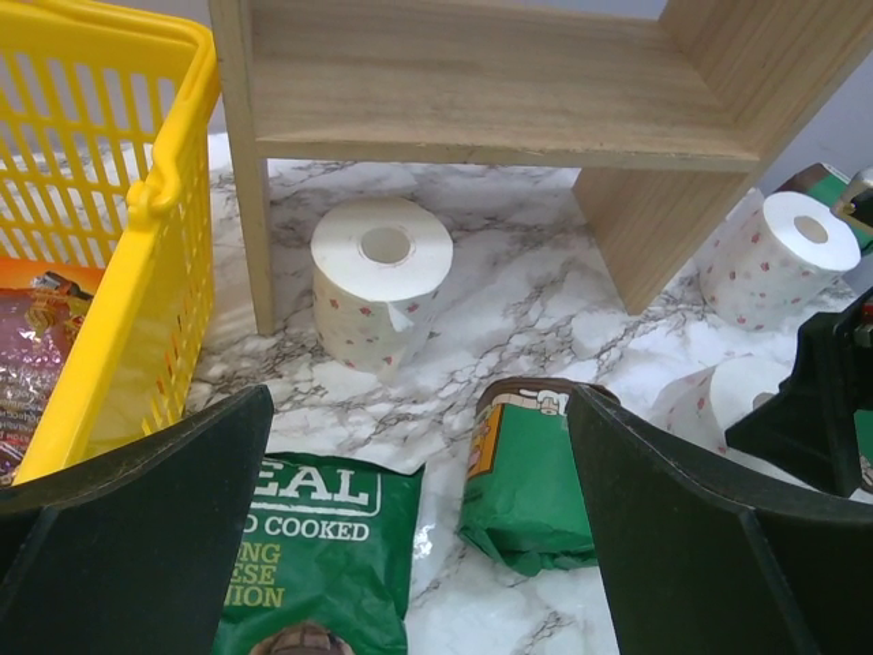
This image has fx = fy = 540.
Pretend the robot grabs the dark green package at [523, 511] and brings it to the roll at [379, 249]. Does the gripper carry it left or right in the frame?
Left.

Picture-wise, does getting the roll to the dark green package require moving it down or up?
Down.

